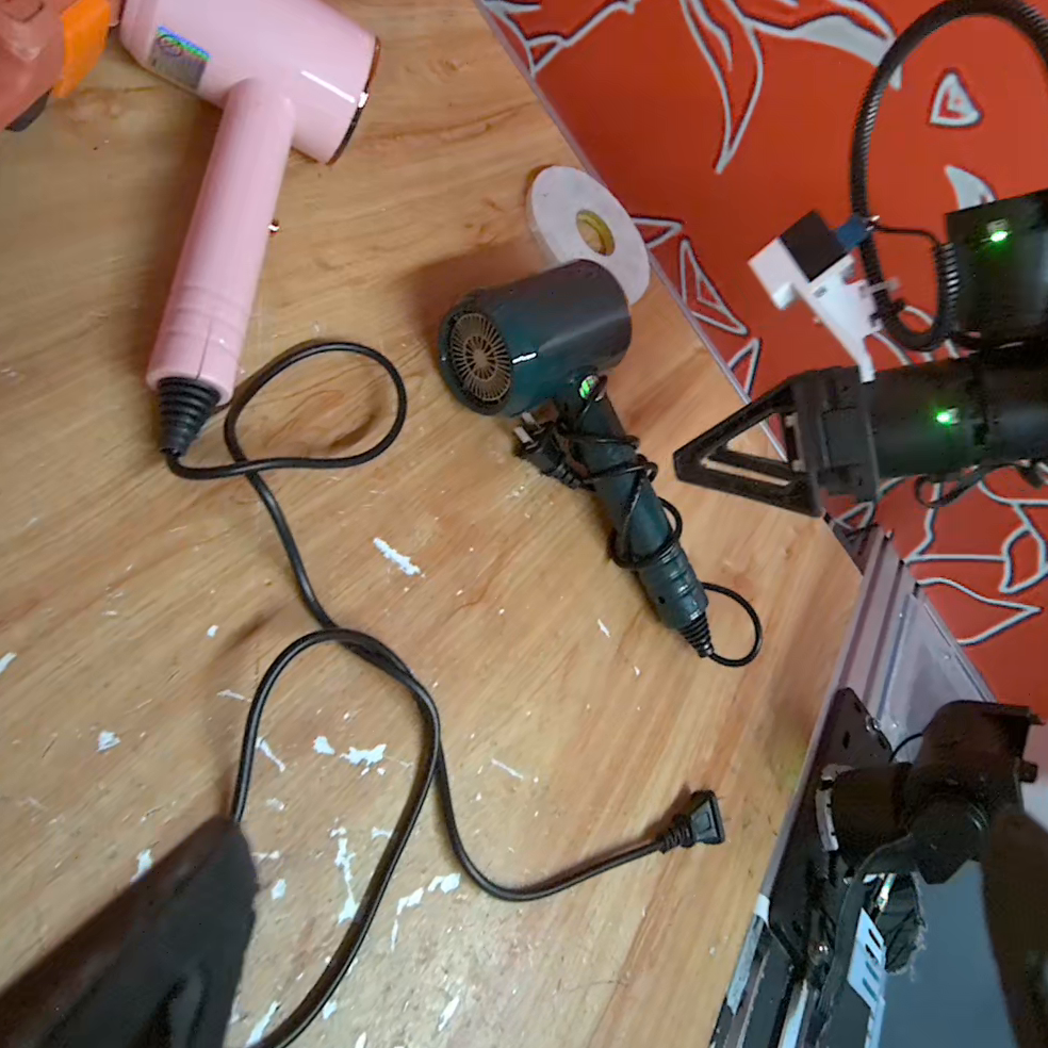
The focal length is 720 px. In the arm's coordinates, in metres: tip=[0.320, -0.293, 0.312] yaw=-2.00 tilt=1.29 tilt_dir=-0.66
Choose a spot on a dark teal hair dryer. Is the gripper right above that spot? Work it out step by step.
Dark teal hair dryer: at (530, 342)
Where the gripper would land: (121, 1039)
Gap right in the image ~ 0.080 m
Gap up in the image ~ 0.326 m
Image right, in the arm's axes = (cos(yaw), sin(yaw)) = (cos(-2.00), sin(-2.00)) = (-0.416, -0.909)
Image up, in the arm's axes = (-sin(yaw), cos(yaw)) = (0.909, -0.416)
Move = gap right * image right + gap up * image up = 0.080 * (-0.416, -0.909) + 0.326 * (0.909, -0.416) = (0.263, -0.208) m
New position = tip + move = (0.320, -0.293) + (0.263, -0.208) = (0.583, -0.501) m
Length of the move = sqrt(0.263**2 + (-0.208)**2) = 0.335 m
Lined up (within 0.02 m)? 0.335 >= 0.02, so no
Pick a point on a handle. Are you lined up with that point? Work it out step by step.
Handle: at (211, 301)
Where the gripper would land: (121, 1039)
Gap right in the image ~ -0.086 m, ignoring height (the point only appears right of the landing spot because of the viewpoint)
Gap up in the image ~ 0.280 m
Image right, in the arm's axes = (cos(yaw), sin(yaw)) = (cos(-2.00), sin(-2.00)) = (-0.416, -0.909)
Image up, in the arm's axes = (-sin(yaw), cos(yaw)) = (0.909, -0.416)
Move = gap right * image right + gap up * image up = -0.086 * (-0.416, -0.909) + 0.280 * (0.909, -0.416) = (0.290, -0.038) m
New position = tip + move = (0.320, -0.293) + (0.290, -0.038) = (0.610, -0.331) m
Length of the move = sqrt(0.290**2 + (-0.038)**2) = 0.292 m
Lined up (within 0.02 m)? 0.292 >= 0.02, so no
